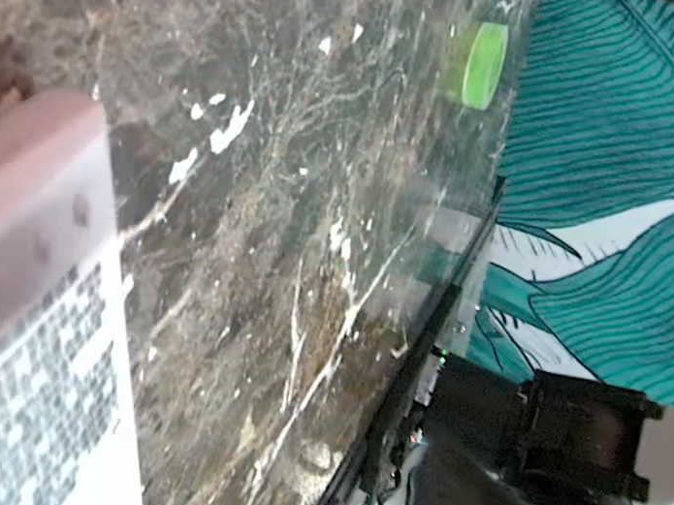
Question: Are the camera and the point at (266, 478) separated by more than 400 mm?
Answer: No

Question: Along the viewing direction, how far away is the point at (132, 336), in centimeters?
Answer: 15.4 cm

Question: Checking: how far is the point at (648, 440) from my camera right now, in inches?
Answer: 19.4 in

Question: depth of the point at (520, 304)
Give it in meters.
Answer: 0.861 m

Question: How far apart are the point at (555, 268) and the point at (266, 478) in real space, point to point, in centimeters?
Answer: 59.1 cm

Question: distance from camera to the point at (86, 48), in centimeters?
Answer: 10.5 cm

